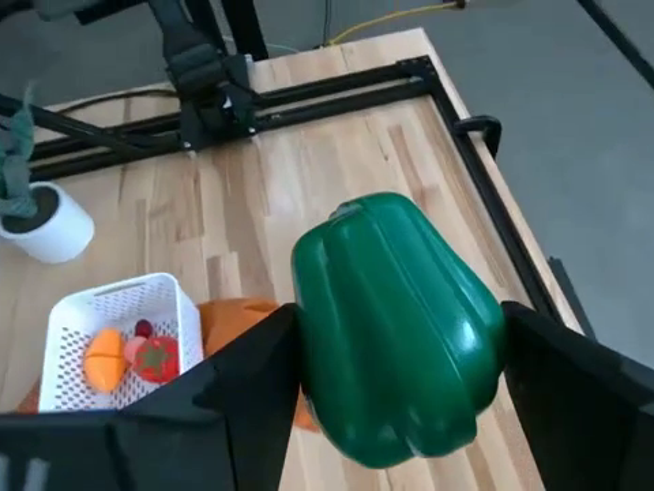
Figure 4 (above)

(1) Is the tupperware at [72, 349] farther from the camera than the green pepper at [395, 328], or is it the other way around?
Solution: The tupperware is deeper.
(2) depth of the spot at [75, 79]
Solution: The camera is 2.328 metres from the spot at [75, 79].
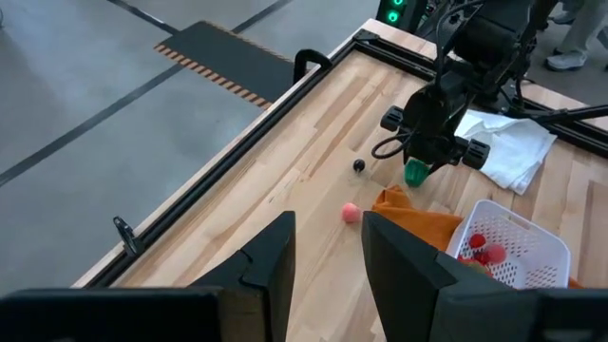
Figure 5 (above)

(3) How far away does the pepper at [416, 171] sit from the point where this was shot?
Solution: It's about 0.585 metres away.
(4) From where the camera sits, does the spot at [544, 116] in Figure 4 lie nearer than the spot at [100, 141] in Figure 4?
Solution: No
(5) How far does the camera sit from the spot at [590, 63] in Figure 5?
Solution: Close to 2.380 metres.
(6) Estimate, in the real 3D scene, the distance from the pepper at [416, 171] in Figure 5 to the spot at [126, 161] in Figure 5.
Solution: About 1.576 metres.
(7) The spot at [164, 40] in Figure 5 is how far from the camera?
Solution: That's 2.289 metres.
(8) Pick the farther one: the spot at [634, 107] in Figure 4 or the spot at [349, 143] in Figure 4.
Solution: The spot at [634, 107] in Figure 4, it's more distant.
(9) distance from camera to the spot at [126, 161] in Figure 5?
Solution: Looks like 1.639 metres.
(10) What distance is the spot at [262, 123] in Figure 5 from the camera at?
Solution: Approximately 0.669 metres.
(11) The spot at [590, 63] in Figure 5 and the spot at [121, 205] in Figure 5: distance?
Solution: About 3.401 metres.
